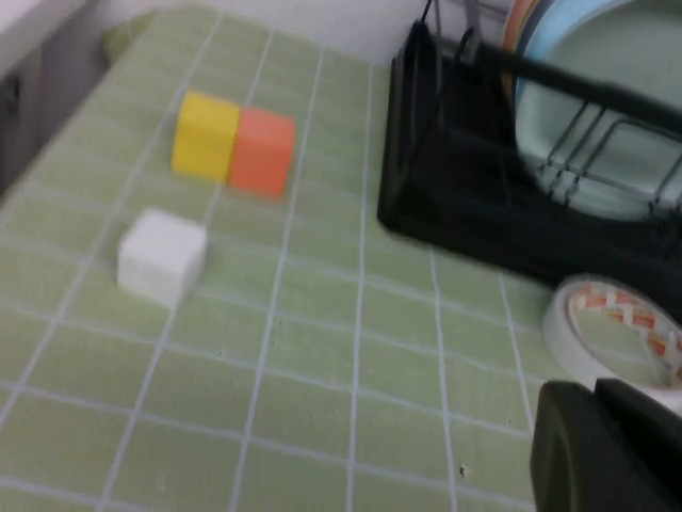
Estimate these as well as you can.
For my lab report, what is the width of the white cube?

About 44 mm

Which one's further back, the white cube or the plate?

The plate

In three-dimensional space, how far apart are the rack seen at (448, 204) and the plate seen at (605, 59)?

About 172 mm

